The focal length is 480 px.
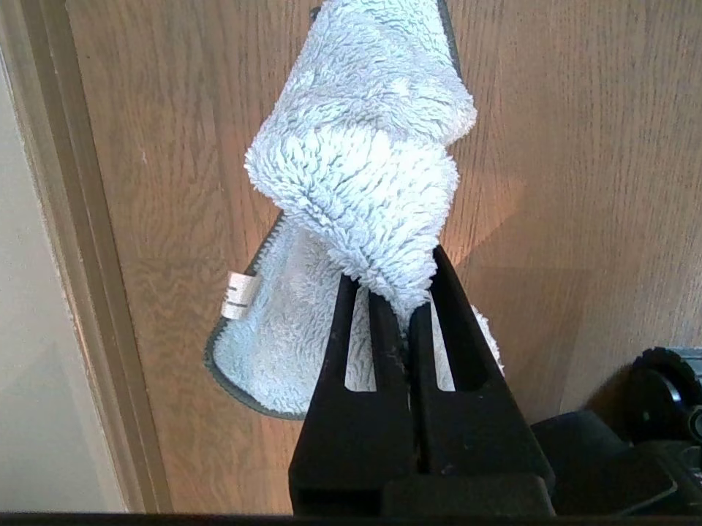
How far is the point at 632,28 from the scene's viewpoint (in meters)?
0.400

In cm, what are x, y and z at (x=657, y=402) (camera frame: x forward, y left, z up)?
(47.1, -30.9, -14.1)

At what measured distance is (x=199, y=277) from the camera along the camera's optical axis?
497 millimetres

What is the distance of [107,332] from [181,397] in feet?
0.427

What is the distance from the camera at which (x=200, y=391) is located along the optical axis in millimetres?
563

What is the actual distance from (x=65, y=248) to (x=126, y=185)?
8.0 cm

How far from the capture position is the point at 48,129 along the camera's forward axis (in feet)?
1.275

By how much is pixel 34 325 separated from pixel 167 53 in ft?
0.841

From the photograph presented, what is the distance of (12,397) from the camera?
14.82 inches

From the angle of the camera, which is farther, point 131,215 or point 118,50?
point 131,215

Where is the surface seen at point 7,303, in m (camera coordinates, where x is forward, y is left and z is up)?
(0.368, 0.268, -0.032)

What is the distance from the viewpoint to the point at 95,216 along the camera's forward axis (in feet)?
1.482

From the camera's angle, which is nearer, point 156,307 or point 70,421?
point 70,421

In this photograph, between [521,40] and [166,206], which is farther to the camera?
[166,206]

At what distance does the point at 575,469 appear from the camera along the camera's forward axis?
41.2 cm

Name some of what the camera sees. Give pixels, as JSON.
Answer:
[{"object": "small tag", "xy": [238, 296]}]

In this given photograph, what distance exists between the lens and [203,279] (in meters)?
0.498

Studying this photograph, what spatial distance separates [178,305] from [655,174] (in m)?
0.497
